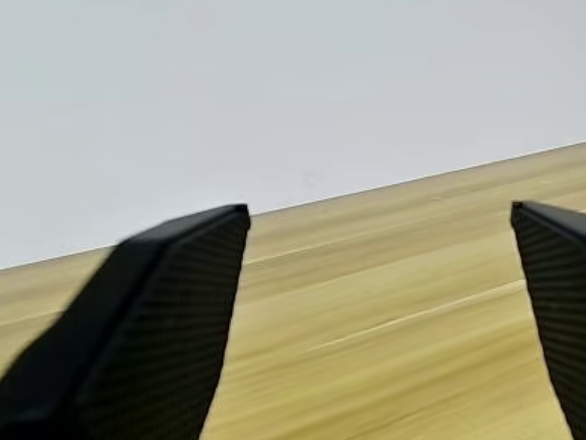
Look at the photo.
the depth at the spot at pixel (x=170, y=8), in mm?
Around 591 mm.
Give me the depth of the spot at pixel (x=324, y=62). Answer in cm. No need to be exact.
Around 66 cm.
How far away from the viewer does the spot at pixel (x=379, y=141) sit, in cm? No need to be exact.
Around 71 cm.
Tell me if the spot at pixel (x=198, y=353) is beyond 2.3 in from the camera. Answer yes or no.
Yes.
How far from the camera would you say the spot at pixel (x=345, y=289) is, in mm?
Around 414 mm.
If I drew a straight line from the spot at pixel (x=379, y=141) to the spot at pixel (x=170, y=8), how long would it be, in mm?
Around 350 mm.
